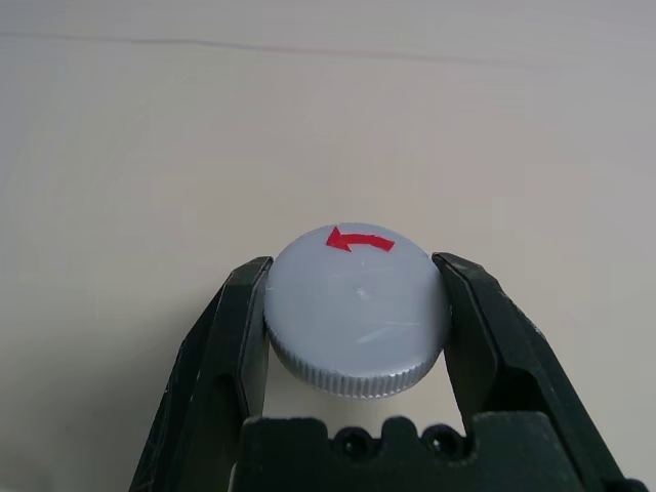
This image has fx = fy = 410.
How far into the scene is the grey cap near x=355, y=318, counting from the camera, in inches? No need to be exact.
4 inches
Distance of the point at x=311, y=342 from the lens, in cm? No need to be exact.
10 centimetres
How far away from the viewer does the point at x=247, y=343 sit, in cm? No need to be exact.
9 centimetres
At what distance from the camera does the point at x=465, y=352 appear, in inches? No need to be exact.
4 inches
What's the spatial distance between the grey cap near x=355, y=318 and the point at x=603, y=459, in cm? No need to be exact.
6 centimetres
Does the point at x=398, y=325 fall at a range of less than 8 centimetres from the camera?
No
